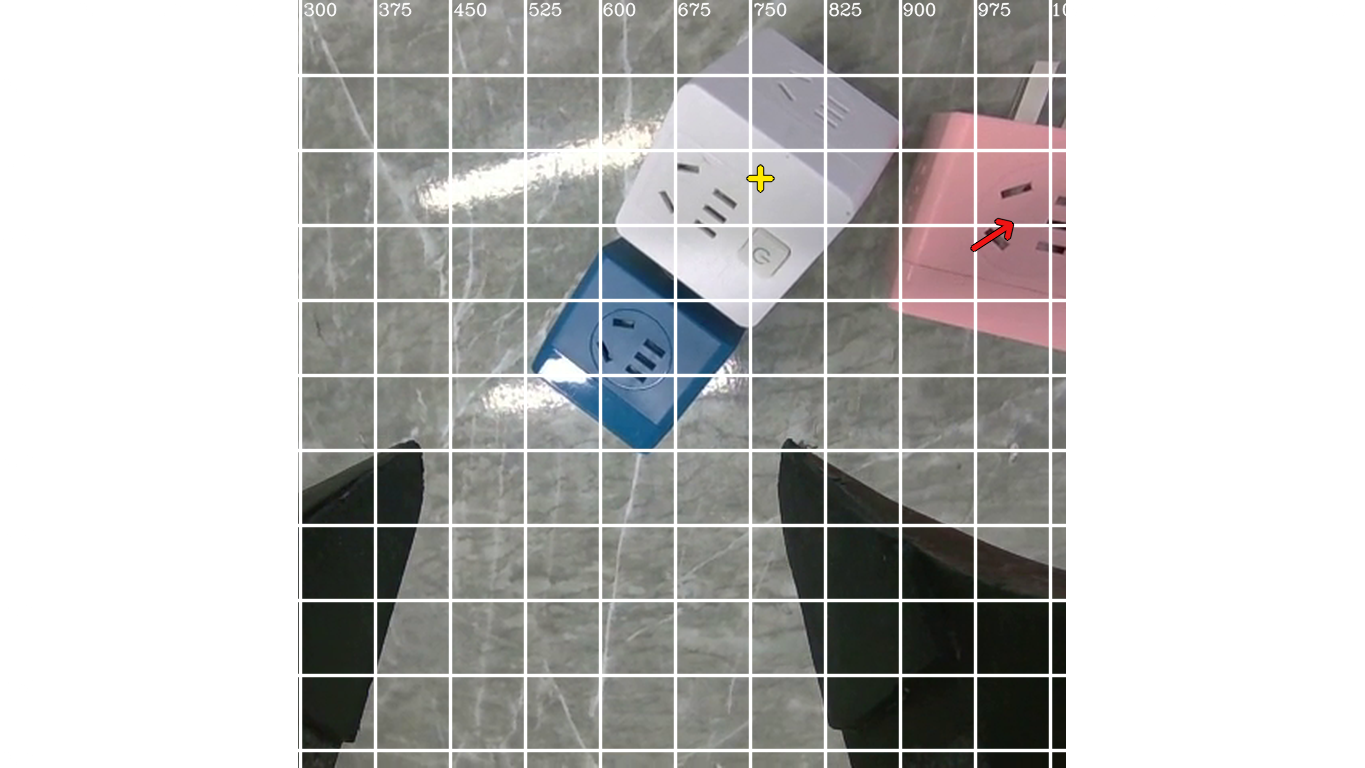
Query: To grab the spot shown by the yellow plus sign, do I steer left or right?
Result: Right.
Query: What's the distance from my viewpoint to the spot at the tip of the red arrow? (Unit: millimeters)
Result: Approx. 176 mm.
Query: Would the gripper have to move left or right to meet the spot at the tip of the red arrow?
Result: Right.
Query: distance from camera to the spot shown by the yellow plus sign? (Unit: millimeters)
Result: Approx. 175 mm.
